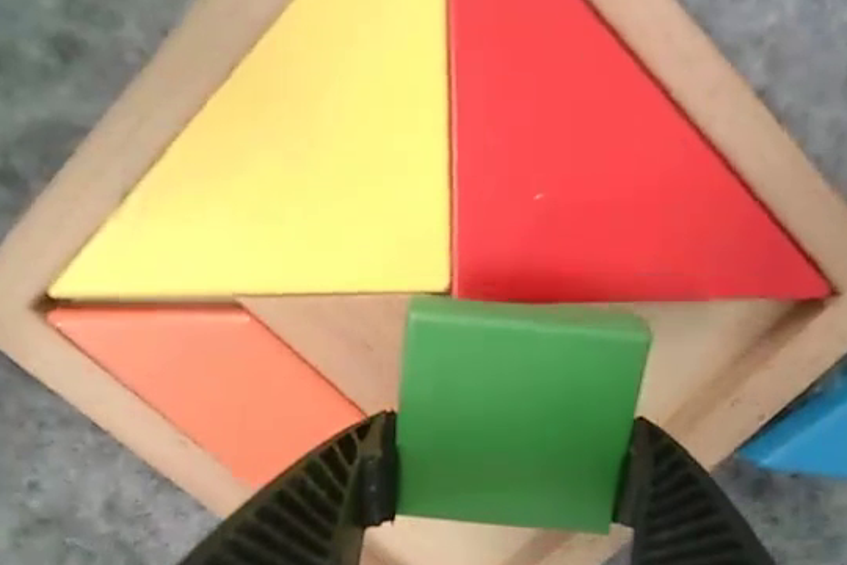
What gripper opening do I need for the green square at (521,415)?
35 mm

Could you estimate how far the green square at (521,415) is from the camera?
110 mm

